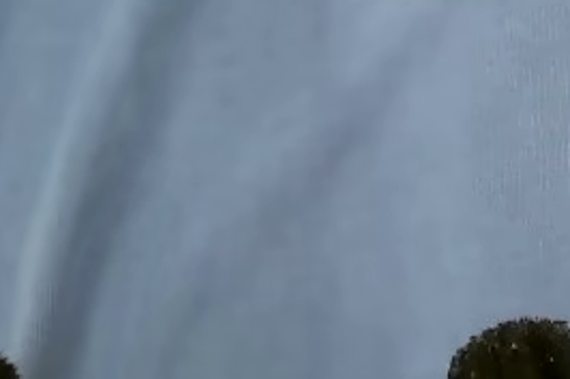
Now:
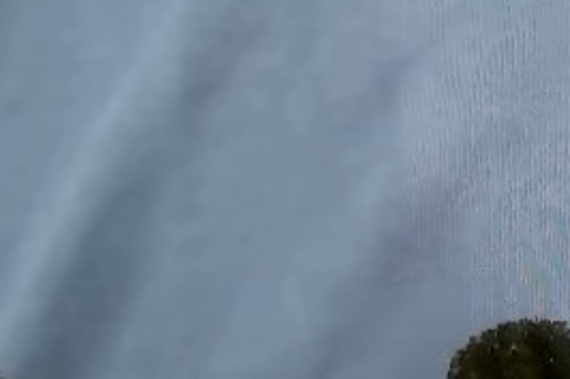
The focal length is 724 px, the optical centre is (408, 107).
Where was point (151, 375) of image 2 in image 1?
[189, 166]
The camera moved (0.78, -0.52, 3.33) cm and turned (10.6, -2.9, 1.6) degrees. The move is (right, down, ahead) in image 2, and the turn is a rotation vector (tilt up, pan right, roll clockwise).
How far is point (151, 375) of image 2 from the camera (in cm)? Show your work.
Same point in image 1: (189, 166)
Lens distortion: small
With the camera's turn undone = (189, 166) rotated by (-10.6, 2.9, -1.6) degrees = (226, 308)
Shift in x = 226 − 151 = 75 px
Pixels from centre = 226 − 408 = -182 px
Depth = (focal length × move right − pixels from centre × move ahead) / shift = (724 × 0.78 − (-182) × 3.33) / 75 = (564.72 − (-606.06)) / 75 = 1170.78 / 75 = 15.6 cm
